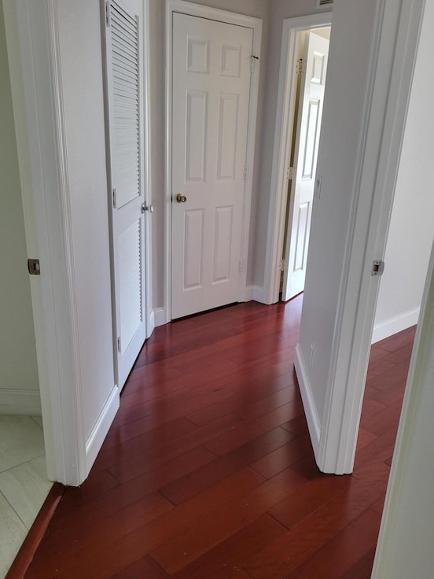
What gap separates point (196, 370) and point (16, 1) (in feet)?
6.74

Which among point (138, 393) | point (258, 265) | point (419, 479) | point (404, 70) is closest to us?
point (419, 479)

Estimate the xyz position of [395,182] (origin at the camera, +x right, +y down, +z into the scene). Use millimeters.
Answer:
(629, -376, 1748)

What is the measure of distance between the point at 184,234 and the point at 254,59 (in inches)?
53.2

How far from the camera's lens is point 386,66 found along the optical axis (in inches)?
64.1

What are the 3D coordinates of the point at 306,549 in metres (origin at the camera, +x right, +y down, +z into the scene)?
(0.32, 0.92, 1.73)

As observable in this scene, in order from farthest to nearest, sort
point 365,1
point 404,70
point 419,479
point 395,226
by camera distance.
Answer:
point 395,226 > point 365,1 > point 404,70 > point 419,479

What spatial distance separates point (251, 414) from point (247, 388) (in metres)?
0.27

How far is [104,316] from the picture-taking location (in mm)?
2242

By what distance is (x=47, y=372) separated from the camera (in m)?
1.83

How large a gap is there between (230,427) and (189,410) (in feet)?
0.84

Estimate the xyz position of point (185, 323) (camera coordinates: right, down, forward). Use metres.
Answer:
(-0.23, 0.26, 3.67)

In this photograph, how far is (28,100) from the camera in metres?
1.55

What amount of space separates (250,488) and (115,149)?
1649 millimetres

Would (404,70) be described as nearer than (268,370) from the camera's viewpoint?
Yes

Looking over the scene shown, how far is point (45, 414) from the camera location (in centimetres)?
189

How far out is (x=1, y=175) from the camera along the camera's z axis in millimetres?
2130

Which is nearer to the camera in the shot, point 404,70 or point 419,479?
point 419,479

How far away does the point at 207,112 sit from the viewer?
11.3 ft

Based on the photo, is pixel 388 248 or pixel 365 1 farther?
pixel 388 248

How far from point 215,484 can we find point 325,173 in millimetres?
1515

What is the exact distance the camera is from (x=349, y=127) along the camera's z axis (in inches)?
79.8

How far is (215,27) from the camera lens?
3.31 meters
